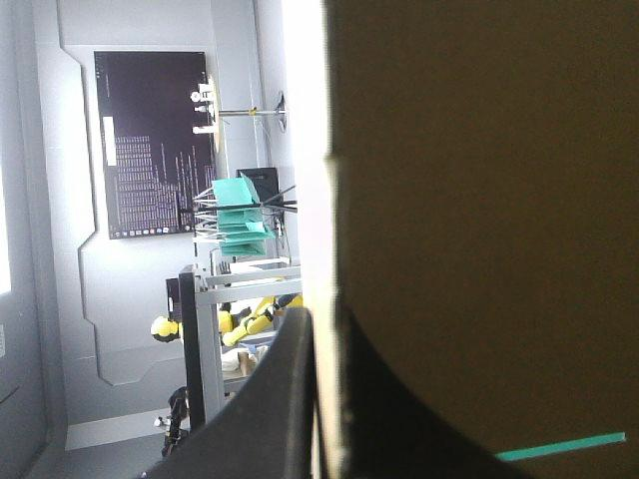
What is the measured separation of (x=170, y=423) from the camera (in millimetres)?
2388

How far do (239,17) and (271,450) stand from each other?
19.729ft

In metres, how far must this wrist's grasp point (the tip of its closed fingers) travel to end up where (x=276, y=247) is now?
5.337

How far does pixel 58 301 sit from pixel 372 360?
5.795 m

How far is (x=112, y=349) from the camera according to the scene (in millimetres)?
5284

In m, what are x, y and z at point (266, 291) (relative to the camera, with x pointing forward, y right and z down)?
(1.580, -0.160, 0.247)

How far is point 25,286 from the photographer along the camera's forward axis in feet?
15.880

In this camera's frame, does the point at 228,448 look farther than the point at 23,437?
No

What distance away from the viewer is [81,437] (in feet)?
16.660

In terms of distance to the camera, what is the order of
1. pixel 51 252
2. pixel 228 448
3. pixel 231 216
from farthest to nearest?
pixel 51 252 > pixel 231 216 > pixel 228 448

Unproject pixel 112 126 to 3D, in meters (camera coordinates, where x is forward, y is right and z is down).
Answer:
(5.286, -2.163, -0.946)

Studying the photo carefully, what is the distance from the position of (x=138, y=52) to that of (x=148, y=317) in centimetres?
286.6

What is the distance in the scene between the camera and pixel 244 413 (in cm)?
7.4

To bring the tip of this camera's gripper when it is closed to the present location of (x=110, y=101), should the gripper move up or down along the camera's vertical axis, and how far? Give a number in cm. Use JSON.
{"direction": "up", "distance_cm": 124.4}

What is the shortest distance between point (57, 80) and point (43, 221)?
4.863 ft

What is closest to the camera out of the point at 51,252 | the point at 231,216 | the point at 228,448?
the point at 228,448

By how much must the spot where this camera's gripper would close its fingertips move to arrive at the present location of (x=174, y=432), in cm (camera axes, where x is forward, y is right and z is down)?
(221.3, -66.5, 99.0)

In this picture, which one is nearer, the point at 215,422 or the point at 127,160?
the point at 215,422

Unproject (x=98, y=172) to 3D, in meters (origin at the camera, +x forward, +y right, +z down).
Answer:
(5.261, -2.301, -0.454)

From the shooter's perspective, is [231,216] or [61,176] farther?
[61,176]

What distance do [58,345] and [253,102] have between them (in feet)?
10.788

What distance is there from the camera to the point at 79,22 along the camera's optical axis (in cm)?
528.3

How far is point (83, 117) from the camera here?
17.259 feet

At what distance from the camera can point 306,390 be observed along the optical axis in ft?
0.275

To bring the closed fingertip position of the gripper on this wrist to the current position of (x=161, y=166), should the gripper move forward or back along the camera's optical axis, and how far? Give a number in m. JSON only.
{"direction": "forward", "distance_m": 5.256}

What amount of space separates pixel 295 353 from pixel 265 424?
0.022 metres

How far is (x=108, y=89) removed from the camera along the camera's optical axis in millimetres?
5289
